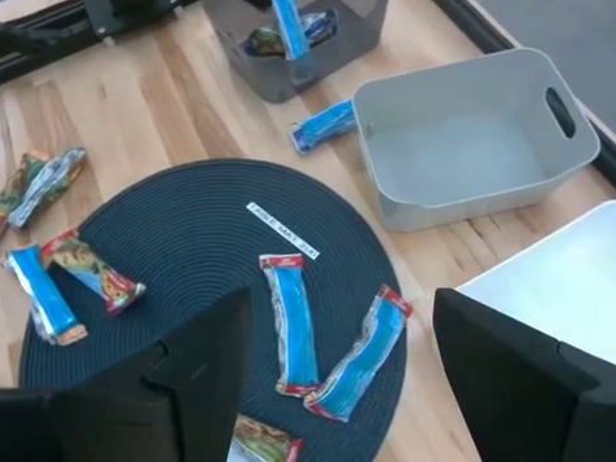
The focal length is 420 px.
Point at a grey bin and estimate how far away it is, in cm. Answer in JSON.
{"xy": [471, 145], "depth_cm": 45.5}
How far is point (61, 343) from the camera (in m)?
0.407
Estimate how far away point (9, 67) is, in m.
0.572
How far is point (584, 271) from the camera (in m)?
0.388
